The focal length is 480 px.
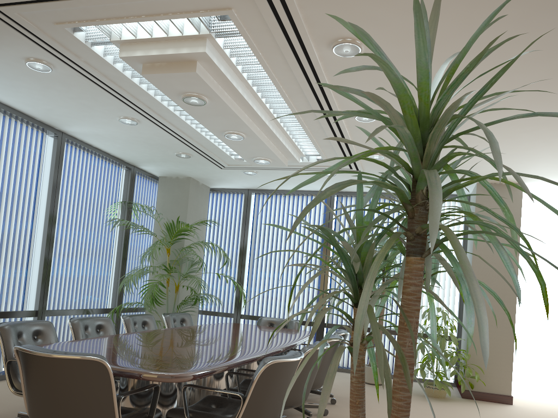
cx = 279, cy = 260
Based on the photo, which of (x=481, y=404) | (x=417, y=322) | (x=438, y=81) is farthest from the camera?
(x=481, y=404)

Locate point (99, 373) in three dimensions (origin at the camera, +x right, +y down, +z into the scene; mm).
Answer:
(-988, 627, 2651)

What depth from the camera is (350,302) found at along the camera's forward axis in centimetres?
815

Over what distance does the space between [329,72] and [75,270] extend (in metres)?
4.64

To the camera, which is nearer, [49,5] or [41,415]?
[41,415]

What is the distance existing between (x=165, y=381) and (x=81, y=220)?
452cm

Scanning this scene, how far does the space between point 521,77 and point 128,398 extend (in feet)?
12.5

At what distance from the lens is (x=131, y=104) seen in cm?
484

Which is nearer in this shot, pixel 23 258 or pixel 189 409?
pixel 189 409

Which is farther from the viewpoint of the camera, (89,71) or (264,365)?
(89,71)

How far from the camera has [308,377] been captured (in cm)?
135

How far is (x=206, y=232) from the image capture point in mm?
9030

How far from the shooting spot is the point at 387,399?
1.06 m

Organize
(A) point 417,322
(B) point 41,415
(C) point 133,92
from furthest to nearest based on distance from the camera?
(C) point 133,92 → (B) point 41,415 → (A) point 417,322

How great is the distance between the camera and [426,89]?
108 cm

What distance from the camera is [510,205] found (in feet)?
22.0

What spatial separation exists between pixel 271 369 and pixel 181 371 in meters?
0.57

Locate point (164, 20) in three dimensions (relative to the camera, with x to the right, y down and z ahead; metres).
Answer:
(-0.81, -1.69, 3.39)

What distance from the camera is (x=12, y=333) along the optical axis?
145 inches

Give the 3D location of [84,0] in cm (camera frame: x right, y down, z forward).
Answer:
(-124, -165, 306)

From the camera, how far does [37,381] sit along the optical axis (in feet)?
8.84

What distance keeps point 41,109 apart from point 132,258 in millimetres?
3175

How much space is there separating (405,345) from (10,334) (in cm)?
347
